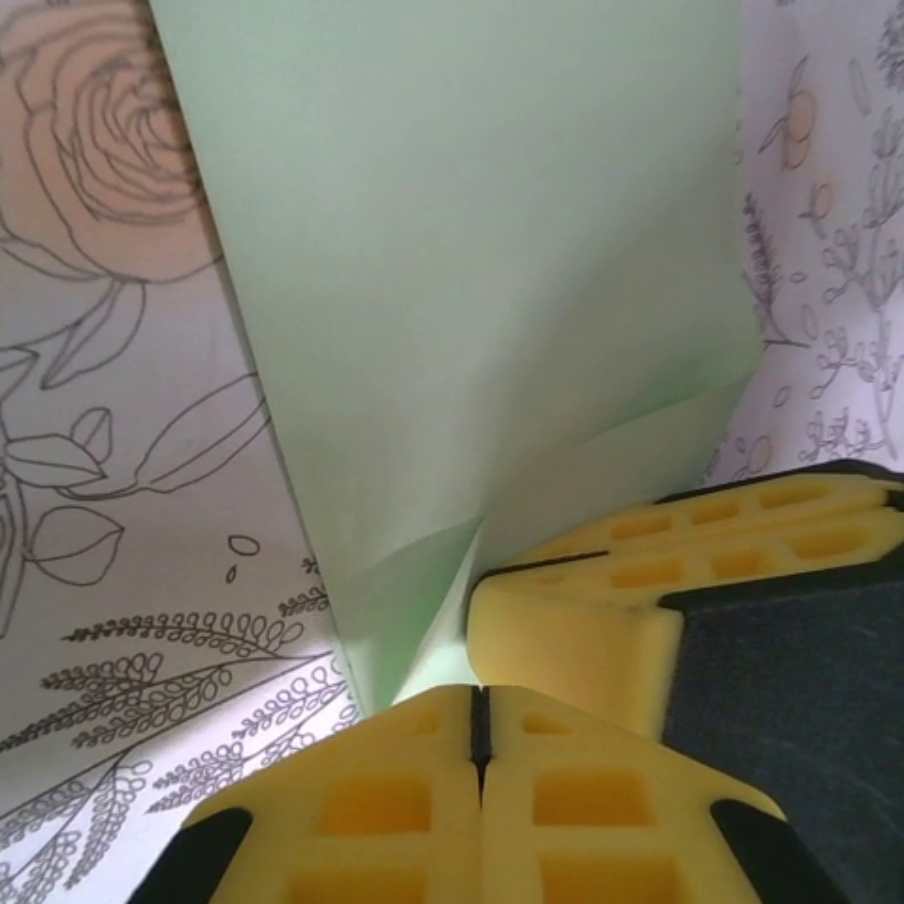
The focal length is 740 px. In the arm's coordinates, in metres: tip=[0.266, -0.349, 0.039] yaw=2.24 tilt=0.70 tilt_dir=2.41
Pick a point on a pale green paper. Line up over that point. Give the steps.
Pale green paper: at (473, 196)
Where the gripper would land: (382, 643)
Error right in the image ~ 0.017 m
Error up in the image ~ 0.063 m
Image right, in the arm's axes = (cos(yaw), sin(yaw)) = (cos(2.24), sin(2.24)) = (-0.620, 0.784)
Image up, in the arm's axes = (-sin(yaw), cos(yaw)) = (-0.784, -0.620)
Move = error right * image right + error up * image up = 0.017 * (-0.620, 0.784) + 0.063 * (-0.784, -0.620) = (-0.060, -0.026) m
New position = tip + move = (0.266, -0.349) + (-0.060, -0.026) = (0.206, -0.375) m
Distance to move = sqrt((-0.060)**2 + (-0.026)**2) = 0.065 m
Lined up before moving (within 0.02 m)? 0.065 >= 0.02, so no
